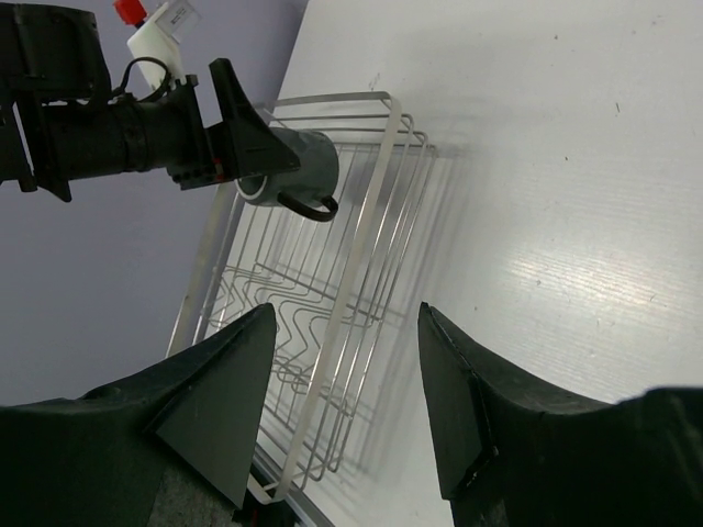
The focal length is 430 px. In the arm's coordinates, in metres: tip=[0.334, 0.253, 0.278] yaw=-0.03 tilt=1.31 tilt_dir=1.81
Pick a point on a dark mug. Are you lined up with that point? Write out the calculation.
Dark mug: at (301, 191)
Spot straight below the gripper: (600, 365)
Error right in the picture ≈ -0.227 m
Error up in the picture ≈ 0.184 m
Picture right, in the arm's axes = (cos(yaw), sin(yaw)) = (cos(-0.03), sin(-0.03)) = (1.000, -0.030)
Picture up, in the arm's axes = (-sin(yaw), cos(yaw)) = (0.030, 1.000)
Move = error right × picture right + error up × picture up = -0.227 × (1.000, -0.030) + 0.184 × (0.030, 1.000) = (-0.221, 0.191) m
Goal = tip + move = (0.334, 0.253) + (-0.221, 0.191) = (0.113, 0.444) m
Length of the move = √((-0.221)² + 0.191²) = 0.292 m
Lined up (within 0.02 m)? 0.292 ≥ 0.02, so no
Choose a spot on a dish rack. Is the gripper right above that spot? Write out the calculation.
Dish rack: at (327, 275)
Spot straight below the gripper: (600, 365)
Error right in the picture ≈ -0.308 m
Error up in the picture ≈ 0.133 m
Picture right, in the arm's axes = (cos(yaw), sin(yaw)) = (cos(-0.03), sin(-0.03)) = (1.000, -0.030)
Picture up, in the arm's axes = (-sin(yaw), cos(yaw)) = (0.030, 1.000)
Move = error right × picture right + error up × picture up = -0.308 × (1.000, -0.030) + 0.133 × (0.030, 1.000) = (-0.304, 0.142) m
Goal = tip + move = (0.334, 0.253) + (-0.304, 0.142) = (0.030, 0.395) m
Length of the move = √((-0.304)² + 0.142²) = 0.336 m
Lined up (within 0.02 m)? 0.336 ≥ 0.02, so no
